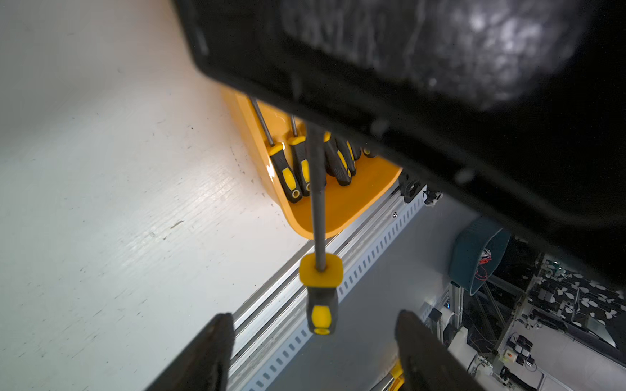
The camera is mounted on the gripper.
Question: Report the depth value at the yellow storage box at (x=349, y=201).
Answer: Close to 24.2 centimetres.

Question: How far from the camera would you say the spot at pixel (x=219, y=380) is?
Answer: Depth: 8.5 centimetres.

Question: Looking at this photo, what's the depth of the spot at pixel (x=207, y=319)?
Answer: Around 24.6 centimetres.

